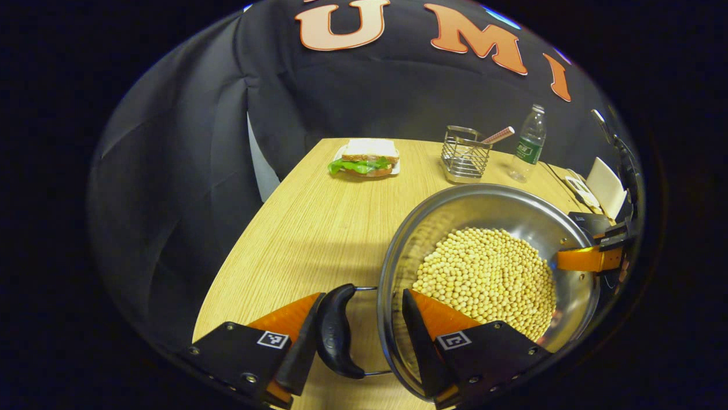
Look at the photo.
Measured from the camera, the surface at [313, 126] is 62.4 centimeters away.
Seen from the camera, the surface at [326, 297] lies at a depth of 11.8 centimeters.
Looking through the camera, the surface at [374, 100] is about 51.5 centimeters away.
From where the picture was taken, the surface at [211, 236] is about 47.6 centimeters away.
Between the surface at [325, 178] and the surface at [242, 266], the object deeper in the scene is the surface at [325, 178].
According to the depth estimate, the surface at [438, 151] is 44.3 centimeters from the camera.
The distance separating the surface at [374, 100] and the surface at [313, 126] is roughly 25.4 centimeters.
